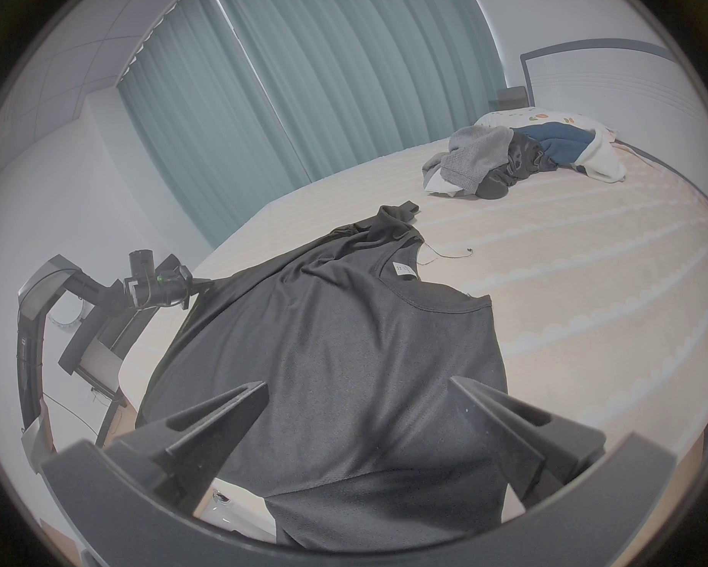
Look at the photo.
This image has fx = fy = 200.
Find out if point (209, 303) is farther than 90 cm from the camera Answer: No.
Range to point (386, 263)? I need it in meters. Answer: The depth is 0.270 m.
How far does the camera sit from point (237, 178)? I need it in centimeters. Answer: Its depth is about 155.7 cm.
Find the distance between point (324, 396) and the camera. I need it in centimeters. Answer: I'd estimate 16.1 cm.
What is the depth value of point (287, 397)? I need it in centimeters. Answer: It's about 17.0 cm away.
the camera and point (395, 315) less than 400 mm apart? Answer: Yes.
